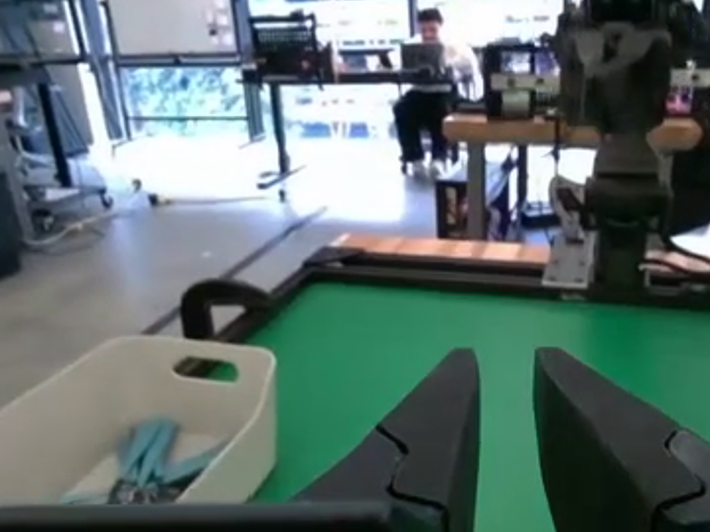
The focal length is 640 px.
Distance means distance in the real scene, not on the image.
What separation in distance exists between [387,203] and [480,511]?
3.82 meters

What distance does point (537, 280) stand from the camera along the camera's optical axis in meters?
0.70

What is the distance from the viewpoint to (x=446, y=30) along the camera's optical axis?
4393 mm

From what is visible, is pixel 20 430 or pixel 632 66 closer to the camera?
pixel 632 66

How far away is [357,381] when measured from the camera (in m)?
0.57

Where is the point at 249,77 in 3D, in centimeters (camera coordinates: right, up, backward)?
(-73.2, 134.6, -470.8)

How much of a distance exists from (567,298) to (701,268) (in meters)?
0.16

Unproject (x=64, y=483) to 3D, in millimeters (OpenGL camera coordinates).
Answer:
(-194, -147, -461)

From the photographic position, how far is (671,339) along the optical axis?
57.5 centimetres

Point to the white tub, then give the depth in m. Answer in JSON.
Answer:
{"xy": [105, 434], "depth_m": 0.499}

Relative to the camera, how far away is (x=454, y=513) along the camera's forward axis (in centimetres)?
6.4

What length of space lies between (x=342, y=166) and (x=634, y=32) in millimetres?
4831

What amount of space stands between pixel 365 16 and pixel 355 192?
4.053ft

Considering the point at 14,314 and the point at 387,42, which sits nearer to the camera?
the point at 14,314

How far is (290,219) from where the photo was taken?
403.3 centimetres

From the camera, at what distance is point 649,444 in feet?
0.22

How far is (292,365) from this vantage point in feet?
1.99
